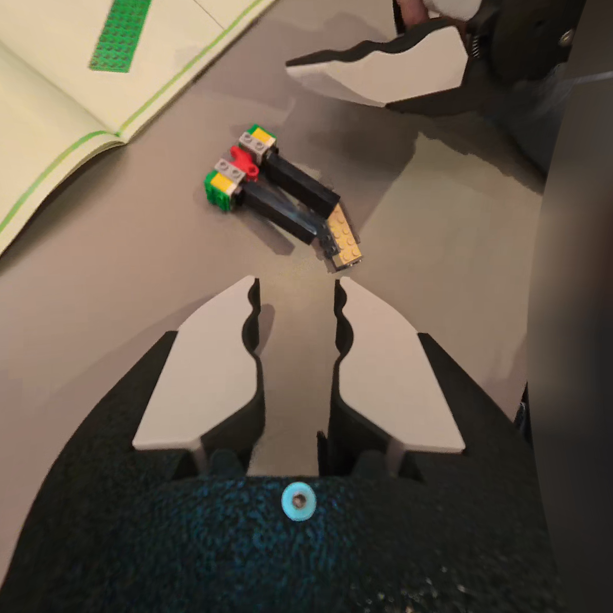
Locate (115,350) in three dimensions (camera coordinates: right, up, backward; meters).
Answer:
(-0.099, -0.022, -0.146)

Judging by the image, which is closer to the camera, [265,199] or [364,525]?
[364,525]

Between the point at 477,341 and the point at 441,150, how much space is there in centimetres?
17.0

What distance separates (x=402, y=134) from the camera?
239mm

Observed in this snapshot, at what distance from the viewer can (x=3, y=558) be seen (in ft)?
0.404

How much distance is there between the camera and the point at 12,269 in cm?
13.0

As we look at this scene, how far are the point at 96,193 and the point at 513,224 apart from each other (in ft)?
1.133

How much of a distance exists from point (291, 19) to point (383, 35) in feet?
0.279

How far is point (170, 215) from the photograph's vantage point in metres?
0.161

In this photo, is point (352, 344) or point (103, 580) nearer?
point (103, 580)

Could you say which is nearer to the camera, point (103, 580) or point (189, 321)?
point (103, 580)

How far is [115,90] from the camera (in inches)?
5.91

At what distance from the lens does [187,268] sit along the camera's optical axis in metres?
0.163

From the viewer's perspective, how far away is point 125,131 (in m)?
0.151

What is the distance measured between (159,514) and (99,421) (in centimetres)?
3.0

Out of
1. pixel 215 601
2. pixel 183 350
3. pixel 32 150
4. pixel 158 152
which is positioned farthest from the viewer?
pixel 158 152

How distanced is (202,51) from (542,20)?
181 mm

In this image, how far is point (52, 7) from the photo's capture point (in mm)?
140

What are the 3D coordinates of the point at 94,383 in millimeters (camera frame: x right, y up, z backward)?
(-106, -38, -141)

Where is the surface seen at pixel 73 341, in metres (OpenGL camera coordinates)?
(-0.115, -0.017, -0.138)

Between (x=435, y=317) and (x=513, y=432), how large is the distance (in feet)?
0.600

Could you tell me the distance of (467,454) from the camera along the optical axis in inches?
2.47

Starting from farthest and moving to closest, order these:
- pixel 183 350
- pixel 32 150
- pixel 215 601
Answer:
pixel 32 150
pixel 183 350
pixel 215 601
